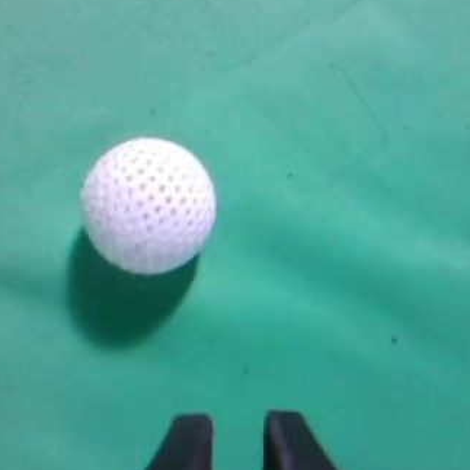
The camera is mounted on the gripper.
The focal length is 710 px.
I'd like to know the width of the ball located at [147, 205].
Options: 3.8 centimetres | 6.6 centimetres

3.8 centimetres

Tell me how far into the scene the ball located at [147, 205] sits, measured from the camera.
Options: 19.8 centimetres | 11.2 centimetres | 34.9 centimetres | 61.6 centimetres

19.8 centimetres

